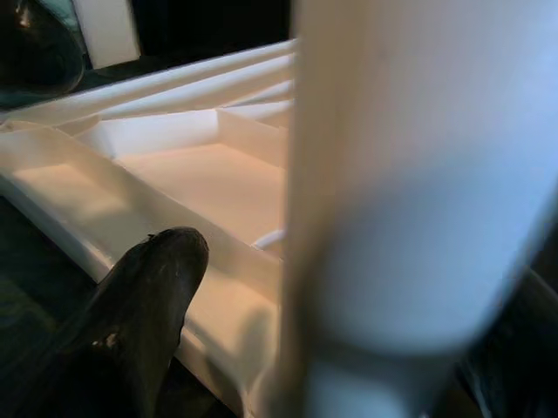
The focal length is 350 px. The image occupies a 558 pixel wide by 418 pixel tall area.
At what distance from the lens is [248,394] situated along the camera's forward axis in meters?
0.11

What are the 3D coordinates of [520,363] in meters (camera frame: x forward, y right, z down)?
(0.060, 0.041, 0.028)

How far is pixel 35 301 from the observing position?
170 mm

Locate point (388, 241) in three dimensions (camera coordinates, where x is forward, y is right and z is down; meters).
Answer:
(0.055, 0.017, 0.006)

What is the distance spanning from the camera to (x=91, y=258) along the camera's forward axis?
16.8 cm

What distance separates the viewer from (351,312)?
60 mm

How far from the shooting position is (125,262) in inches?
2.84

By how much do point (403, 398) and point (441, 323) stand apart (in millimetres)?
20

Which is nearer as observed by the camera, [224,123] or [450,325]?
[450,325]

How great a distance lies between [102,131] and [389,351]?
10.36 inches

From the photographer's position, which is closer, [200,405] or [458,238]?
[458,238]

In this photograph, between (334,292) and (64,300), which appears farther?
(64,300)

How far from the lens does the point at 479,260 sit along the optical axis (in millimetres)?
56

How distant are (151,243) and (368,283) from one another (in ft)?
0.16

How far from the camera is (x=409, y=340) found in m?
0.06

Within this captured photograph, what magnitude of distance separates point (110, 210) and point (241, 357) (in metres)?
0.11

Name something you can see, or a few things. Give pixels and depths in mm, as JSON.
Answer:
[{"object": "leg", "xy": [418, 191], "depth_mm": 53}]

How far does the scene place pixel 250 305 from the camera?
0.478ft
